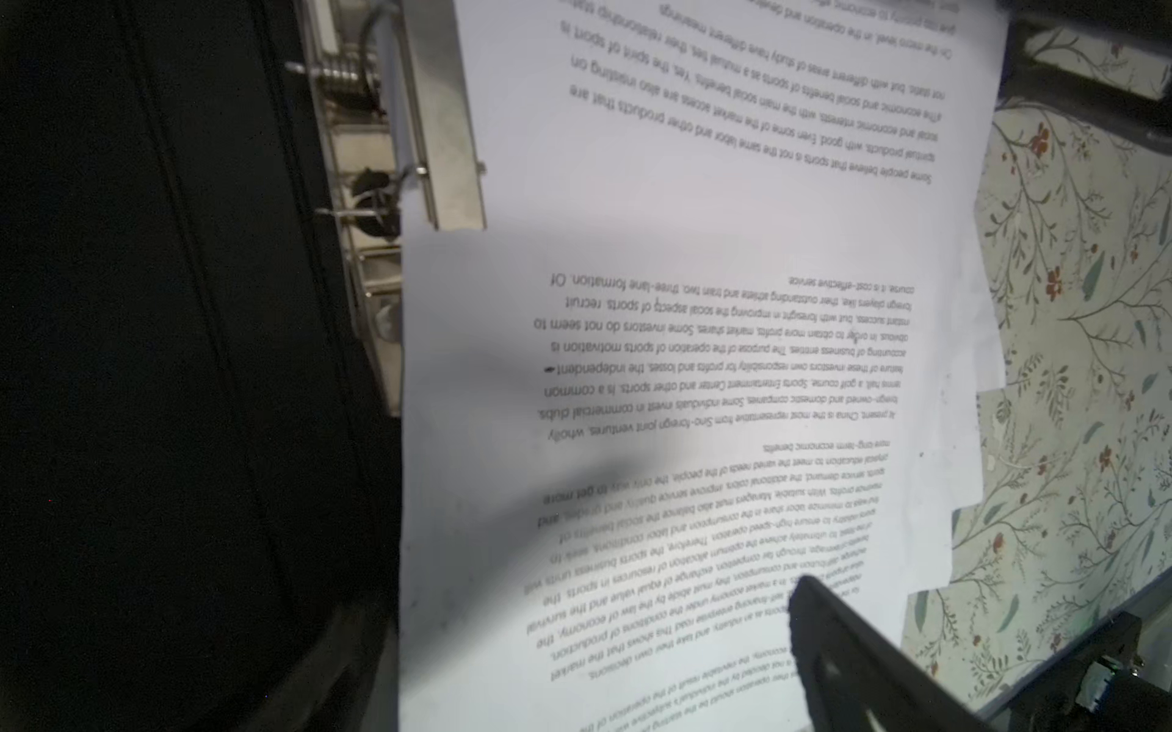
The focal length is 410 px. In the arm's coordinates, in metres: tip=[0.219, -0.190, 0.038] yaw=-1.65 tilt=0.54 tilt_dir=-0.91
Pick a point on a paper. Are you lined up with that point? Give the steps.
Paper: at (677, 359)
Going straight down, the gripper lands at: (545, 546)
Offset right in the image ≈ 0.041 m
Offset up in the image ≈ 0.049 m
Image right, in the arm's axes = (cos(yaw), sin(yaw)) = (cos(-1.65), sin(-1.65)) = (-0.079, -0.997)
Image up, in the arm's axes = (-sin(yaw), cos(yaw)) = (0.997, -0.079)
Move = offset right × image right + offset up × image up = 0.041 × (-0.079, -0.997) + 0.049 × (0.997, -0.079) = (0.046, -0.045) m
Target = tip + move = (0.219, -0.190) + (0.046, -0.045) = (0.265, -0.235) m
Distance to move = √(0.046² + (-0.045)²) = 0.064 m
Lined up (within 0.02 m)? 0.064 ≥ 0.02, so no
